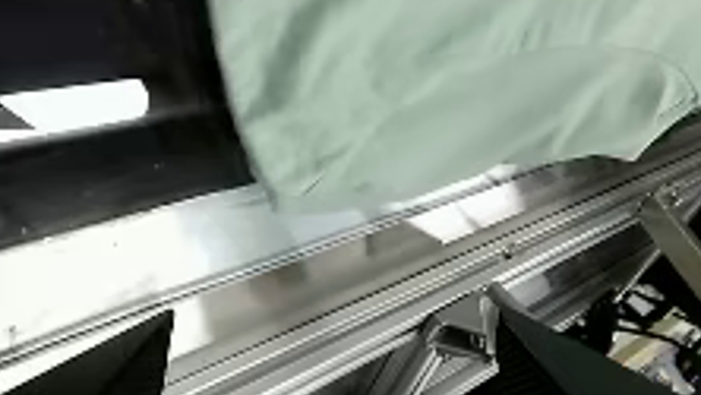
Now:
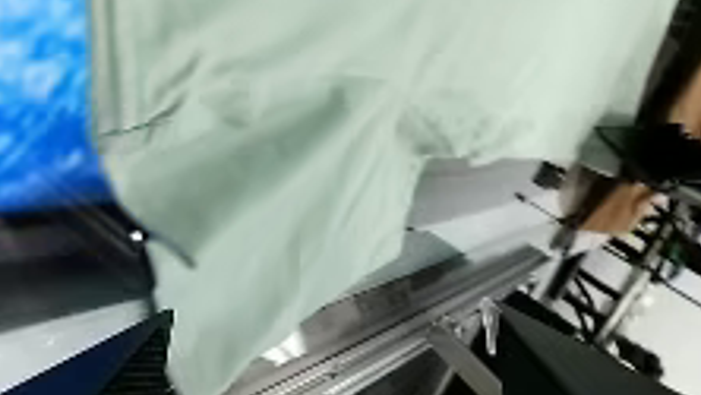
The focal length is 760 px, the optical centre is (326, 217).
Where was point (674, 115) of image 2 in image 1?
out of view
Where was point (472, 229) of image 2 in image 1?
out of view
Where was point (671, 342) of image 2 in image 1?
out of view
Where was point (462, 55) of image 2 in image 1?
out of view
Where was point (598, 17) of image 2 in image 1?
out of view
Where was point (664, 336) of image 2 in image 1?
out of view
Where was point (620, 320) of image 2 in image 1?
out of view
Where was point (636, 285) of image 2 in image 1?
out of view
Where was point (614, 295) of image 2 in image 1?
out of view
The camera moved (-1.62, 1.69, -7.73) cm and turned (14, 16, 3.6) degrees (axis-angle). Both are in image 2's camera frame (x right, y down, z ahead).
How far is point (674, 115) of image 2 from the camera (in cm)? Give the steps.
In image 1: out of view, so can't triangulate
Depth by eye ≈ 84.8 cm
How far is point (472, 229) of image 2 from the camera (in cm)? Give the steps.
In image 1: out of view, so can't triangulate
Depth by eye ≈ 57.5 cm
